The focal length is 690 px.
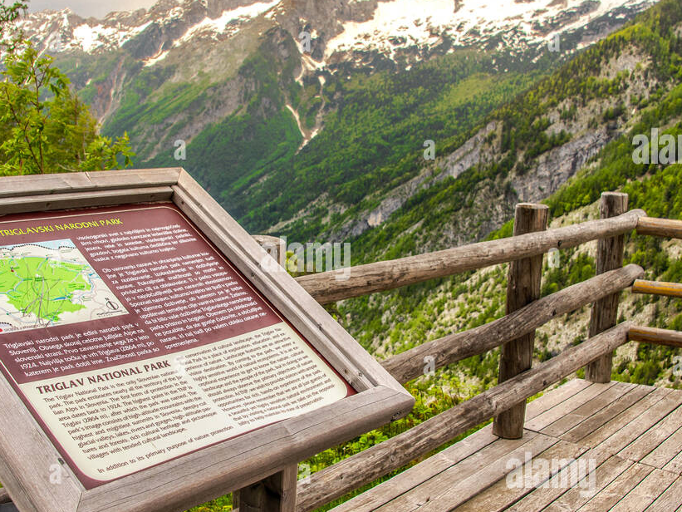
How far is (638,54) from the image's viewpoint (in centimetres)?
7991

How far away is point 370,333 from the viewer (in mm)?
59814

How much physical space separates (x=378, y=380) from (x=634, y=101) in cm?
8029

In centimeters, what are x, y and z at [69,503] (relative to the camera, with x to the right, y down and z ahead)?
(-48, 44, 117)

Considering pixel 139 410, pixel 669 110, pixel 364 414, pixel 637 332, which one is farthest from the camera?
pixel 669 110

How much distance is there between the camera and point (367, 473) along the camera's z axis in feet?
9.76

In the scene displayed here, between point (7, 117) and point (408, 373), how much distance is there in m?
3.57

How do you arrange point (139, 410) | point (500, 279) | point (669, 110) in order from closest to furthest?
point (139, 410) < point (500, 279) < point (669, 110)

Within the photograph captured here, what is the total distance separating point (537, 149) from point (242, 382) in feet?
252

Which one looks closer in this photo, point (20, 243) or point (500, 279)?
point (20, 243)

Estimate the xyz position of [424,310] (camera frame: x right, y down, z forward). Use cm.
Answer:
(667, 445, 5578)

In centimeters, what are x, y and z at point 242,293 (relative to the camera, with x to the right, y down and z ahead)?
(-27, 10, 187)

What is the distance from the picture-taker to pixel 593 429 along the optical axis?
451cm

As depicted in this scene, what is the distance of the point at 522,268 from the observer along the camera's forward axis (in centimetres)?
409

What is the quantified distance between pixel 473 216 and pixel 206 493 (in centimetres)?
7346

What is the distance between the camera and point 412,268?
312 cm

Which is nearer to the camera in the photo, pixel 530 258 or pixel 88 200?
pixel 88 200

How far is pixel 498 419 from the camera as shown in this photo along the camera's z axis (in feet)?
14.0

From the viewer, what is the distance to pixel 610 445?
4.28 meters

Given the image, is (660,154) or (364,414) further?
(660,154)

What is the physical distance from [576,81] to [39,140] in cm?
8303

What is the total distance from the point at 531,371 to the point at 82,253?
3.13m

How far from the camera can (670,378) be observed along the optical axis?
31.3m
